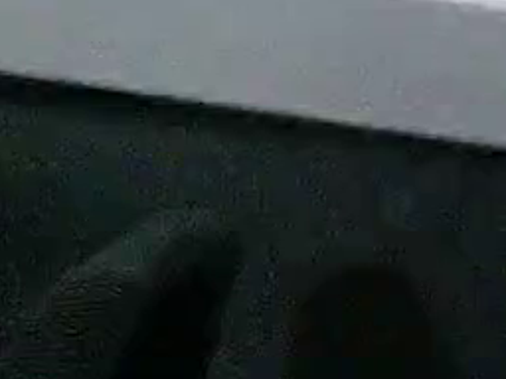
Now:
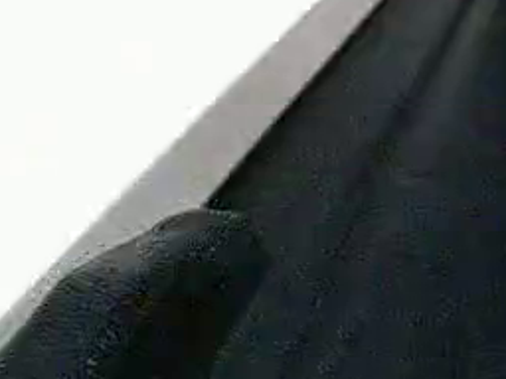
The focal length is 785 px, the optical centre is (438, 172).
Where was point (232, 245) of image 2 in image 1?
on the gripper
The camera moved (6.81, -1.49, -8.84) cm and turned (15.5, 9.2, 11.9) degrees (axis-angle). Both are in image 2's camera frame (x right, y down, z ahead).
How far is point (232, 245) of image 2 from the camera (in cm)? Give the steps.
Same point in image 1: it moves with the camera, so can't triangulate
Depth by eye ≈ 9.4 cm
